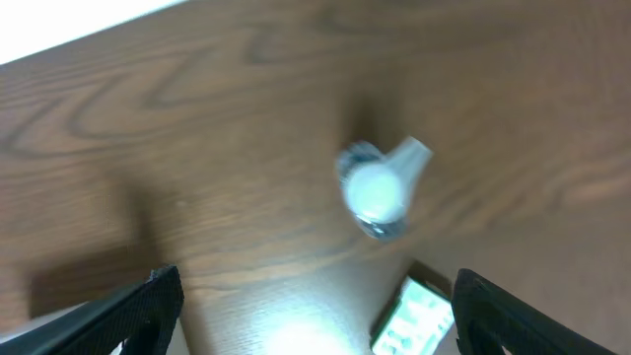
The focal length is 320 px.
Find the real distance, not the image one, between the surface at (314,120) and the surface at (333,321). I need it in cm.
~22.8 cm

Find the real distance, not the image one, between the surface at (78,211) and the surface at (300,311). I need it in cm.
~29.7 cm

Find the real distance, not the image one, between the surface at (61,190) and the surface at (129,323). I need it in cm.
~42.1 cm

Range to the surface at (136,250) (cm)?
Its depth is about 38.2 cm.

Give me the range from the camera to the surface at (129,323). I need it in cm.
Close to 7.2 cm.

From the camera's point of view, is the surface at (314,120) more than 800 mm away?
No.

